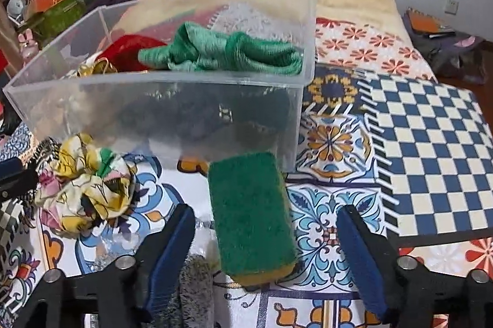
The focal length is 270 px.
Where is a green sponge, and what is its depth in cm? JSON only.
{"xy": [246, 186], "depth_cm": 12.9}
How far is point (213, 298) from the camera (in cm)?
11.3
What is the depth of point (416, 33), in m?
1.025
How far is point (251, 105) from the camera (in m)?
0.128
